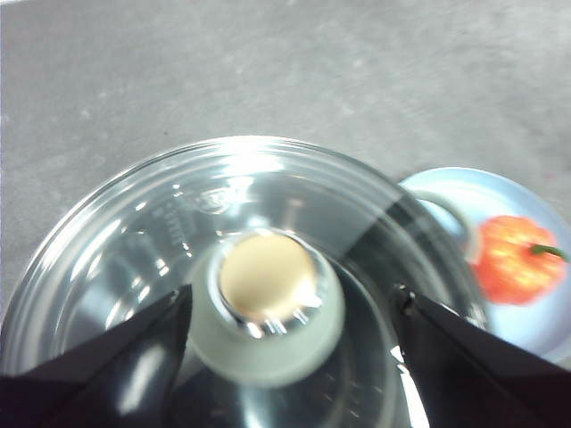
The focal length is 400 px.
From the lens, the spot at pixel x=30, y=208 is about 15in away.
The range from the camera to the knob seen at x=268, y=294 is 6in.
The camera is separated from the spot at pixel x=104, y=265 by 9in.
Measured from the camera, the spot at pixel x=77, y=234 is 9in away.
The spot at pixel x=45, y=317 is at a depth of 8in.
